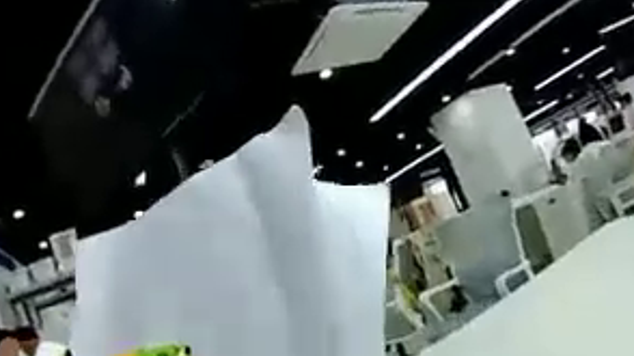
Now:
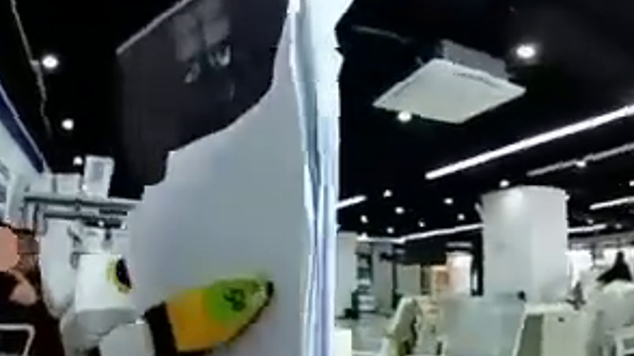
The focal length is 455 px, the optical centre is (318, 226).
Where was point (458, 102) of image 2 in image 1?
[371, 39]
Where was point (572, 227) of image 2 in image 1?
[527, 114]
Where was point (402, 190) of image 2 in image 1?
[354, 144]
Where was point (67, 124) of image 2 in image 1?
[18, 213]
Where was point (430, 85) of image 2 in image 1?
[338, 34]
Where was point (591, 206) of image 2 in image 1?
[536, 86]
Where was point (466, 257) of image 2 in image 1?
[440, 181]
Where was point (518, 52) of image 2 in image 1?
out of view
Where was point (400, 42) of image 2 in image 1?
[295, 2]
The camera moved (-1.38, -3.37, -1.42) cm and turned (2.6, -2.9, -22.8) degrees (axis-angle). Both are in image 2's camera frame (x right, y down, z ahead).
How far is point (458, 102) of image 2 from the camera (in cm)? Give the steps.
Same point in image 1: (371, 39)
Lens distortion: too large to triangulate
Depth ≈ 347.8 cm
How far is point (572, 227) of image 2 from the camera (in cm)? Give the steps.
Same point in image 1: (527, 114)
Lens distortion: too large to triangulate
Depth ≈ 573.8 cm
